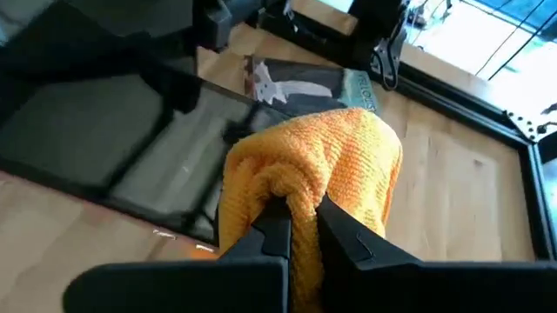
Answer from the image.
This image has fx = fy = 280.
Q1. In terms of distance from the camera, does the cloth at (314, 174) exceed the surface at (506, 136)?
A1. Nope.

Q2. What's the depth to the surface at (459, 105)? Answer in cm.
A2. I'd say 52.9 cm.

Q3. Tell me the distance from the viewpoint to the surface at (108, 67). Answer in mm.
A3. Somewhere near 133 mm.

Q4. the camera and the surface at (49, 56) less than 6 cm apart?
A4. Nope.

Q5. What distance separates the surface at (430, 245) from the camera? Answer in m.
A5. It's 0.376 m away.

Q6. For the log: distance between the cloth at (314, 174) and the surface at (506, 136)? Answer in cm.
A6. 58.7 cm or so.

